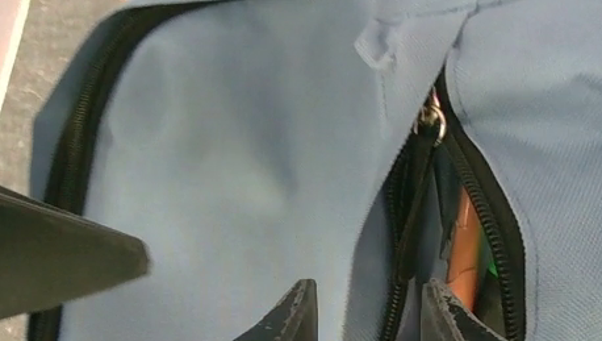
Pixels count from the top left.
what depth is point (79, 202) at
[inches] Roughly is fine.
11 inches

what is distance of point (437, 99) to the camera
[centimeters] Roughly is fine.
17 centimeters

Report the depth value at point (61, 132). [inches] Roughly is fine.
11 inches

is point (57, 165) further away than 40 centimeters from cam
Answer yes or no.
no

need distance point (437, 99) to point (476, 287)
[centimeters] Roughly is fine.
6 centimeters

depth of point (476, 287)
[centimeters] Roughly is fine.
16 centimeters

